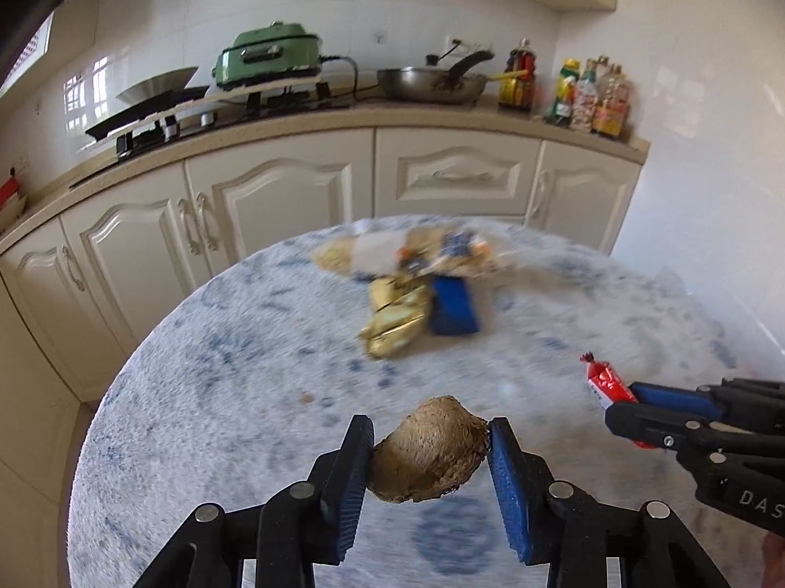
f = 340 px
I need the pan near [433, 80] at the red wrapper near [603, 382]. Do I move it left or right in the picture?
right
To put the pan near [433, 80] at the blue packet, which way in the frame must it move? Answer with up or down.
down
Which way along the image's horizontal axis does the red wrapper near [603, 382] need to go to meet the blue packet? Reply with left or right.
left
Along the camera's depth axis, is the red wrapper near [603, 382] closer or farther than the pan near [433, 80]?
closer
